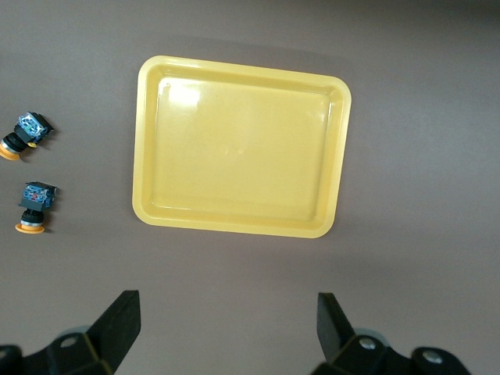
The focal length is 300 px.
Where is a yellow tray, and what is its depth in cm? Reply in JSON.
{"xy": [243, 144], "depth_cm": 50.8}
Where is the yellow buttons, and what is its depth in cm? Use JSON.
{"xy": [25, 133], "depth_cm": 45.9}
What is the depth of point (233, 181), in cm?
51.7
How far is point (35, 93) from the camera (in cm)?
47.8
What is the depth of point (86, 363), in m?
0.094
